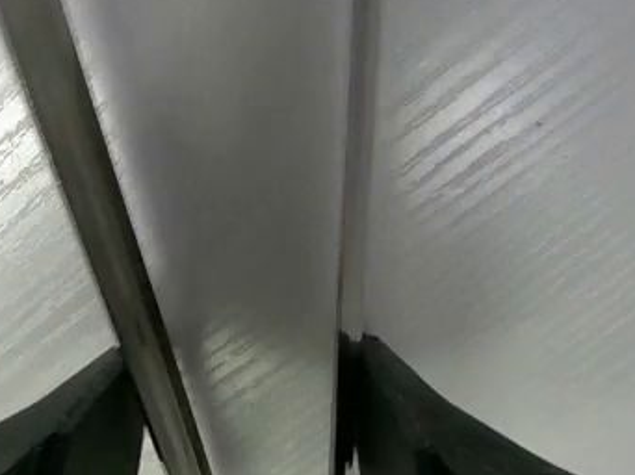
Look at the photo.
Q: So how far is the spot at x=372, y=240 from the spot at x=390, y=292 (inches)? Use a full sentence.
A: The estimated distance from the spot at x=390, y=292 to the spot at x=372, y=240 is 0.5 inches.
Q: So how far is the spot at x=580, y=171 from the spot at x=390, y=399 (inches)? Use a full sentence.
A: The estimated distance from the spot at x=390, y=399 to the spot at x=580, y=171 is 2.4 inches.
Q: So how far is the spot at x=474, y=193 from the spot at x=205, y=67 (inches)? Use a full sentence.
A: The estimated distance from the spot at x=205, y=67 to the spot at x=474, y=193 is 2.2 inches.
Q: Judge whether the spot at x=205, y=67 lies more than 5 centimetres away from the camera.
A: yes
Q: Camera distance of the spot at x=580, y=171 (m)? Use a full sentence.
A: From where the picture was taken, the spot at x=580, y=171 is about 0.141 metres away.
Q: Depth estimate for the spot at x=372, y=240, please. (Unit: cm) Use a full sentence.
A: In this image, the depth of the spot at x=372, y=240 is roughly 14.3 centimetres.
